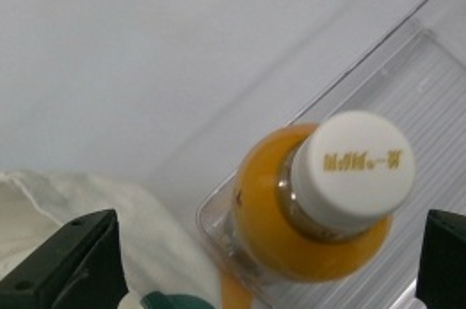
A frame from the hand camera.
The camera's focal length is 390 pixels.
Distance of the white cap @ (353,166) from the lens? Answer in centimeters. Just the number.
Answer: 9.7
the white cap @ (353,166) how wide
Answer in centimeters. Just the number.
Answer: 3.2
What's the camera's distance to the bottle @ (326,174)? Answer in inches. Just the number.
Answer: 3.8
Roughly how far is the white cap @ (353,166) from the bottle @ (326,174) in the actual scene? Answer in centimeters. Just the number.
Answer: 0.7
